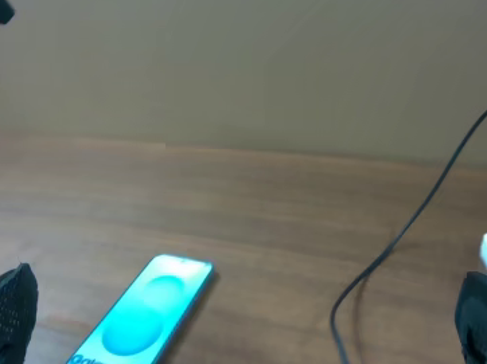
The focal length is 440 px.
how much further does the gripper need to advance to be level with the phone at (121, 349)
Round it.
0.17 m
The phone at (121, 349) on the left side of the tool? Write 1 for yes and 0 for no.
1
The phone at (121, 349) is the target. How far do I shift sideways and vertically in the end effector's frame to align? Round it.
0.10 m to the left; 0.23 m down
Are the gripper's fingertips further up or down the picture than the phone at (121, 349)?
up
